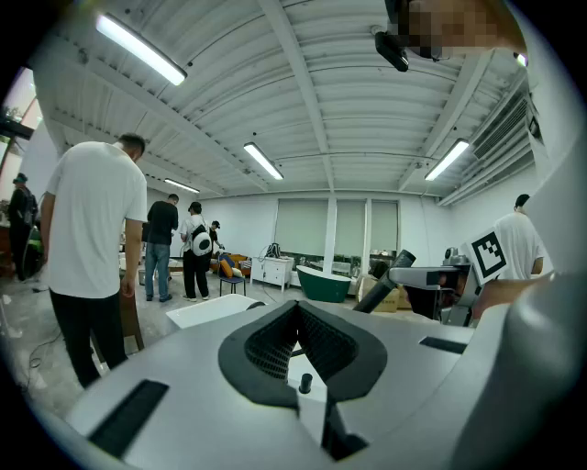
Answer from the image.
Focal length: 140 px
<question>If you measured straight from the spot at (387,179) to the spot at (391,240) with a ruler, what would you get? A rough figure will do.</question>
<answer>around 147 centimetres</answer>
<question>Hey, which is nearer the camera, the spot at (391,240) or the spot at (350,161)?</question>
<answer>the spot at (350,161)</answer>
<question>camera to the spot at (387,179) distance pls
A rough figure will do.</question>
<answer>around 274 centimetres</answer>
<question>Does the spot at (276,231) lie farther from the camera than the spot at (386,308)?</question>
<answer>yes</answer>
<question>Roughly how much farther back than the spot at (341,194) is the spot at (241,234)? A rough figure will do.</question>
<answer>around 88 centimetres</answer>
